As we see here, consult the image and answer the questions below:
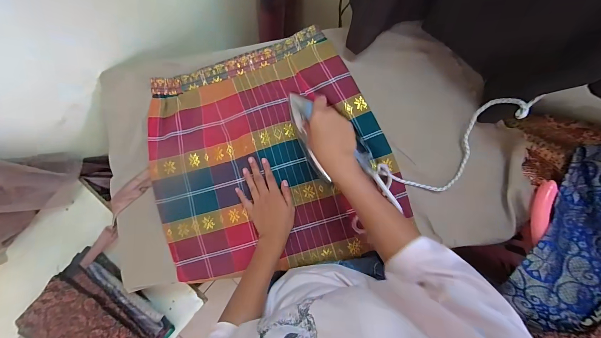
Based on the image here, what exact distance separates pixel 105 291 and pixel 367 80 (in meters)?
0.744

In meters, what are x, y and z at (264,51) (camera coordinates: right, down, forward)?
(-0.074, -0.238, 0.526)

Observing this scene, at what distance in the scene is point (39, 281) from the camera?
625 mm

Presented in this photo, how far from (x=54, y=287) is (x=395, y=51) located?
85.6 centimetres

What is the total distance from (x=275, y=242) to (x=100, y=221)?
1.699ft

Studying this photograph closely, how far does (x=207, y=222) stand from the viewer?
1.708 ft

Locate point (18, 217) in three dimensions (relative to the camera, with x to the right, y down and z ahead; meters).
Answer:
(-0.646, 0.111, 0.595)

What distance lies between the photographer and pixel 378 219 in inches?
14.63

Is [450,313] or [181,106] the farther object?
[181,106]

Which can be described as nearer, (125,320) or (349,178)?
(349,178)

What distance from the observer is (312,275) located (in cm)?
43.5

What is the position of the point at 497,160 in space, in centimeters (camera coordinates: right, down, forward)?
(37.7, -1.6, 49.6)

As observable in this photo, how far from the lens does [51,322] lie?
531mm

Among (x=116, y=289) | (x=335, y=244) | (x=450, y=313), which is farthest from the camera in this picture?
(x=116, y=289)

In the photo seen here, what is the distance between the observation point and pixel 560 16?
0.309 metres

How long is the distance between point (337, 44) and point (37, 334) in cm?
84.1

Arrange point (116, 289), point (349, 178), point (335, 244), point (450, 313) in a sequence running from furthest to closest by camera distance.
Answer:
point (116, 289) > point (335, 244) > point (349, 178) > point (450, 313)

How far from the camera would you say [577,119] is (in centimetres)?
49.4

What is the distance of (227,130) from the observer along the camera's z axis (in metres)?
0.541

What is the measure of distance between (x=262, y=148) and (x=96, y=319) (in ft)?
1.630

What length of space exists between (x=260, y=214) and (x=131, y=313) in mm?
368

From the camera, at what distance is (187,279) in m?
0.509
